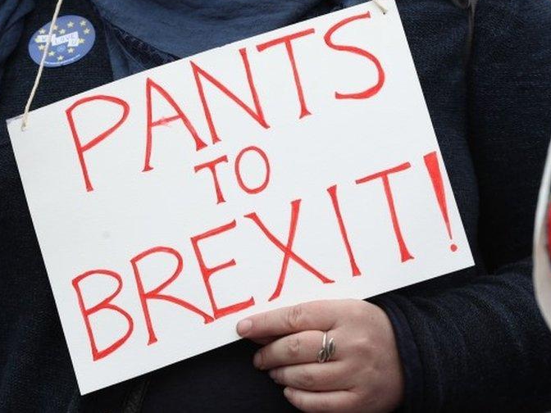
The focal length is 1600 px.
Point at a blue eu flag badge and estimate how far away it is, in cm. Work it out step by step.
Location: (62, 41)
Edge pixels: (29, 54), (93, 29)
Apparent size = √((93 - 29)² + (54 - 29)²) = 69 px
Physical size ≈ 5.4 cm
Distance = focal length · physical size / apparent size = 1600 · 5.4 / 69 = 125.2 cm
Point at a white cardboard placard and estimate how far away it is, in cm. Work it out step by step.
Location: (264, 189)
Edge pixels: (44, 261), (428, 120)
Apparent size = √((428 - 44)² + (261 - 120)²) = 409 px
Physical size ≈ 30.2 cm
Distance = focal length · physical size / apparent size = 1600 · 30.2 / 409 = 118.1 cm
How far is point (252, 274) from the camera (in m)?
1.174
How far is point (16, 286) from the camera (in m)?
1.218
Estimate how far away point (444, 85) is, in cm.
123.9
